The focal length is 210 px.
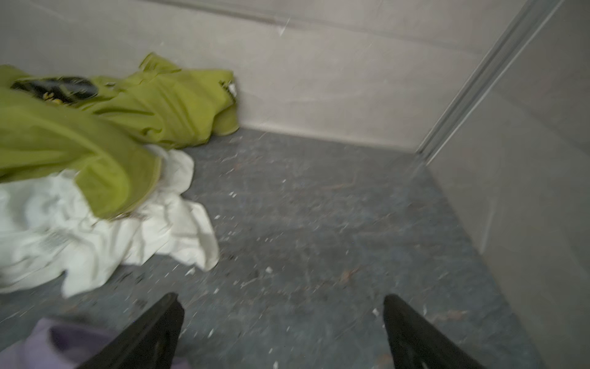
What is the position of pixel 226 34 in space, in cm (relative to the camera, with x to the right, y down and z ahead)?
(-11.6, -29.4, 43.2)

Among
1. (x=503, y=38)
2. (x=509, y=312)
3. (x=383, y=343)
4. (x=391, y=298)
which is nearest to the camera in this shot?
(x=391, y=298)

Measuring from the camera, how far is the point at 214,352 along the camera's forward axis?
24.3 centimetres

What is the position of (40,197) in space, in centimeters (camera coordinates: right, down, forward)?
(-33.1, 1.6, 28.3)

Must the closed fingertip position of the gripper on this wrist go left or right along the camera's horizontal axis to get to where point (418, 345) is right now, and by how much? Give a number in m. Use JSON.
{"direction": "right", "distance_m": 0.047}

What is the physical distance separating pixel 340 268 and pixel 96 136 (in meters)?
0.38

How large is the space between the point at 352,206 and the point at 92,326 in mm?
418

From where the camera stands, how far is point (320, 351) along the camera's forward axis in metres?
0.26

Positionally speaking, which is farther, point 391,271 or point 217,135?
point 217,135

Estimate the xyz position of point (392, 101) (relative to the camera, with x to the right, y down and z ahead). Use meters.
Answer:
(0.273, -0.194, 0.513)

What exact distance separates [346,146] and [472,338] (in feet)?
1.31

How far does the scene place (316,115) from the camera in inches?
21.54

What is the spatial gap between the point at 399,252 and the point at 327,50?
40.6cm

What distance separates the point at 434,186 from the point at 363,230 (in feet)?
0.81

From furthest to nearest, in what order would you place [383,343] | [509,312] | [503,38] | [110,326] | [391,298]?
[503,38] → [509,312] → [383,343] → [110,326] → [391,298]

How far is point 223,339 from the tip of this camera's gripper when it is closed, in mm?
213

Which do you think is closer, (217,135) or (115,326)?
(115,326)

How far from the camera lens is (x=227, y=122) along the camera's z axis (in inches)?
19.15

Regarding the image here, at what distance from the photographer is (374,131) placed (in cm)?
57.2

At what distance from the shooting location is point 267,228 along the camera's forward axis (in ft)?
1.17

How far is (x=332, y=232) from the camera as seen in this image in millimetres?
369

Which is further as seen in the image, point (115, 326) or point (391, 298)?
point (115, 326)

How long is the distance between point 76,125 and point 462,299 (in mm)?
588

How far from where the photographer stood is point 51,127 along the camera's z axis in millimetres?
239

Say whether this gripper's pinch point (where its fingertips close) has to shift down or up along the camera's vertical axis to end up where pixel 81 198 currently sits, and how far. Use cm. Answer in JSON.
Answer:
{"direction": "up", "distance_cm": 3.2}

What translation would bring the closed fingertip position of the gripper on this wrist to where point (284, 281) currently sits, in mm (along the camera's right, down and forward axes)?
(3, 83, 211)

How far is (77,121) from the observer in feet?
0.84
